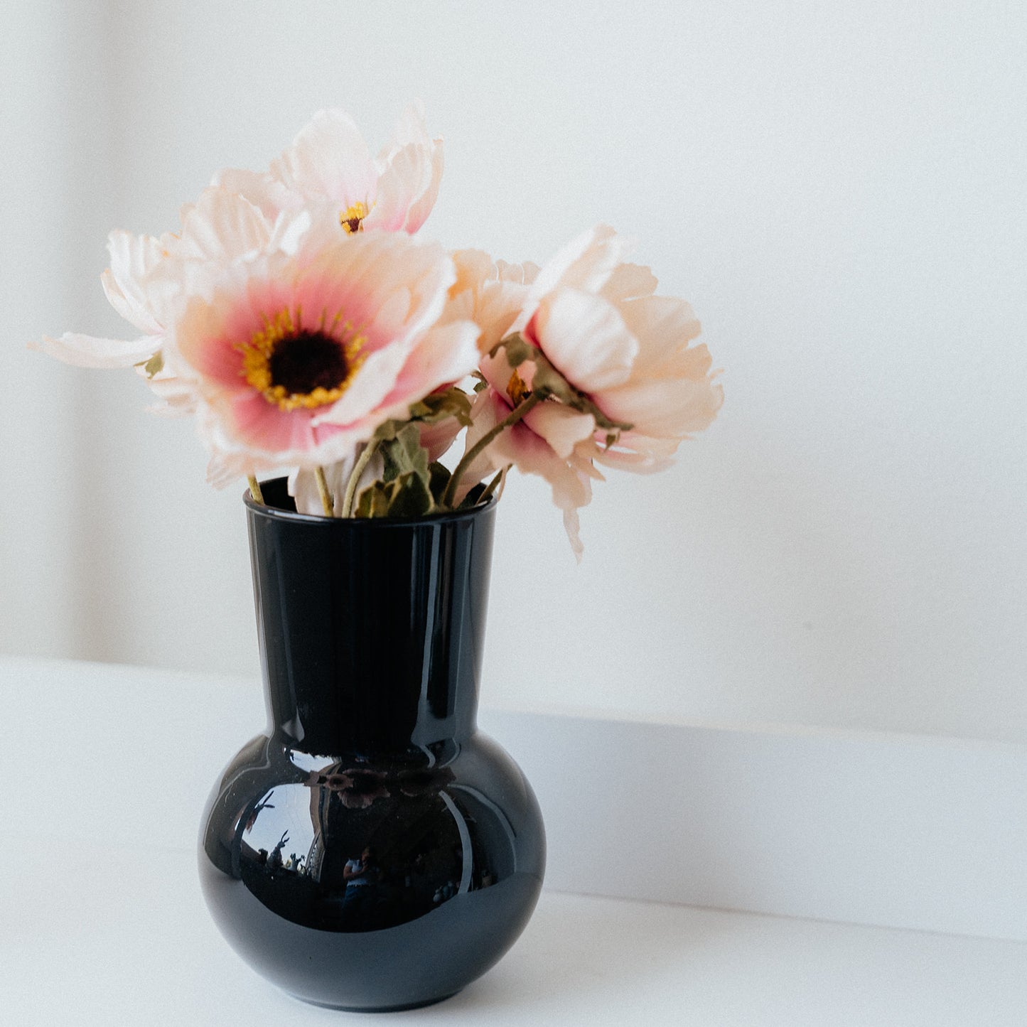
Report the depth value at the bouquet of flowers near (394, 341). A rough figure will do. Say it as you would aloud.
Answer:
Six hundred thirty-seven millimetres
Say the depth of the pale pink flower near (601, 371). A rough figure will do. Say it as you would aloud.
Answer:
Six hundred forty-one millimetres
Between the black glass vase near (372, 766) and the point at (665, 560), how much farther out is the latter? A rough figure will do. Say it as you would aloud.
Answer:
One hundred seventy-seven millimetres
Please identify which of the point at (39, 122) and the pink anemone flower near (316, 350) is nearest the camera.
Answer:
The pink anemone flower near (316, 350)
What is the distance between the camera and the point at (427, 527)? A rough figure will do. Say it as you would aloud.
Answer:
Seven hundred millimetres
